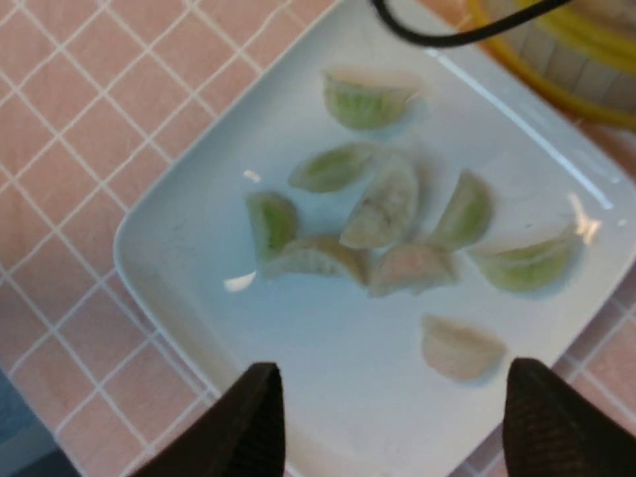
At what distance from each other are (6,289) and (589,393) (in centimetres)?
35.5

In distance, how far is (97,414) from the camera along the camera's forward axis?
0.364m

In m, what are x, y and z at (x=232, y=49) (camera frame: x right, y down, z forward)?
(-0.056, -0.125, 0.408)

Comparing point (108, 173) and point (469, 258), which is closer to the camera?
point (469, 258)

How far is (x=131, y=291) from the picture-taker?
35.4 centimetres

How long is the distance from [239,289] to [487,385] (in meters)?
0.153

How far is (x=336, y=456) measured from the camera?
0.323 metres

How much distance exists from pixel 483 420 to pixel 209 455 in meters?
0.255

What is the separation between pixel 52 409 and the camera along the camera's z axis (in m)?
0.370

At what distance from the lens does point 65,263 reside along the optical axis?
0.395m

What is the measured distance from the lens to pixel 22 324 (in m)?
0.390

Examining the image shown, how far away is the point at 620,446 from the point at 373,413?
0.256m

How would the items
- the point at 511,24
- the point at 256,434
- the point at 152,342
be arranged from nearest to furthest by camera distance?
the point at 256,434, the point at 511,24, the point at 152,342

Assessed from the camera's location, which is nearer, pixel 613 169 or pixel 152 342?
pixel 613 169

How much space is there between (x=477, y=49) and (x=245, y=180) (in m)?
0.160

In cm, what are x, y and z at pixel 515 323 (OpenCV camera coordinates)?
(10.8, 4.7, 32.1)

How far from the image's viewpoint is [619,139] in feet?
1.113

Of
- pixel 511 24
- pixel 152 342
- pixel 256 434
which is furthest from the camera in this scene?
pixel 152 342

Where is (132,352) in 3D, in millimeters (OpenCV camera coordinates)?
(-110, 68, 371)

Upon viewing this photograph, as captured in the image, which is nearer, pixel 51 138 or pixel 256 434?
pixel 256 434

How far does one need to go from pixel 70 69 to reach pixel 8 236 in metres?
0.121

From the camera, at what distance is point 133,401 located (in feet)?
1.189

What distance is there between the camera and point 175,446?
86mm
